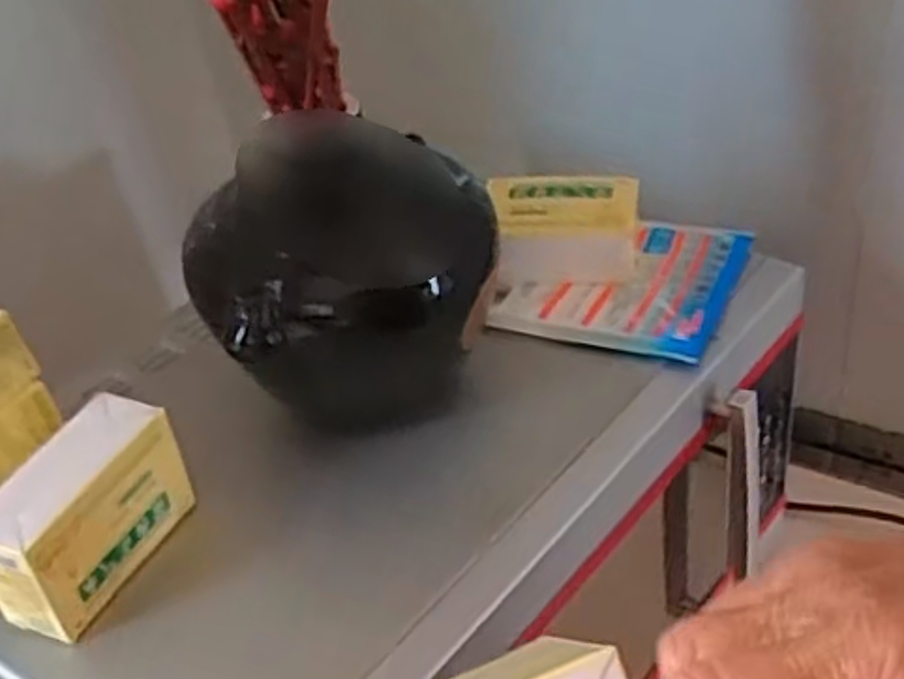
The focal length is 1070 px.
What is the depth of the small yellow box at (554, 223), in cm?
70.8
